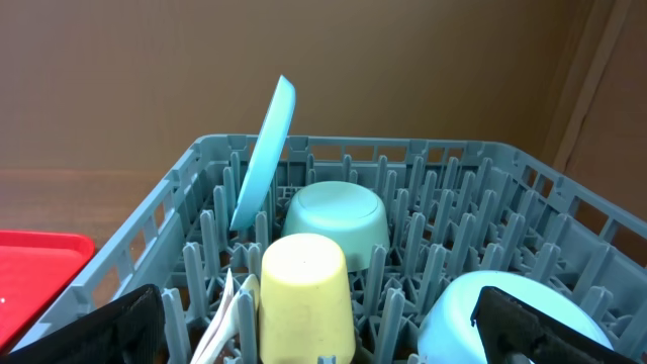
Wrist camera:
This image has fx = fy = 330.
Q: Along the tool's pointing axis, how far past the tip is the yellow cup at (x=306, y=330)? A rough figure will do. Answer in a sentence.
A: For the fingertips to be even with the yellow cup at (x=306, y=330), the arm must advance 0.08 meters.
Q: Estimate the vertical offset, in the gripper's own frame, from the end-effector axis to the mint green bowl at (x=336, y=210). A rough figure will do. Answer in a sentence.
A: For the arm to point straight at the mint green bowl at (x=336, y=210), its up/down shift in the gripper's frame is 0.09 meters down.
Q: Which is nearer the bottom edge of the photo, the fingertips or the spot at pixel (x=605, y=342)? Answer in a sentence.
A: The spot at pixel (x=605, y=342) is nearer the bottom of the photo than the fingertips.
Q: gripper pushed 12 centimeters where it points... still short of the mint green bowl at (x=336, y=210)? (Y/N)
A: Y.
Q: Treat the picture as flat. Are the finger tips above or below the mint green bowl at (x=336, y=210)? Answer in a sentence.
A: In the picture, the finger tips are below the mint green bowl at (x=336, y=210).
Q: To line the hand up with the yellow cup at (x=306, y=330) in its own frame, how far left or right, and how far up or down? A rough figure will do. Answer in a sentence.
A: Aligning the claw with the yellow cup at (x=306, y=330) in the gripper's own frame takes 0.01 meters left and 0.10 meters down.
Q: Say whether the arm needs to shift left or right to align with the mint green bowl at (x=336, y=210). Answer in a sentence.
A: Relative to my fingers, the mint green bowl at (x=336, y=210) is on my right.
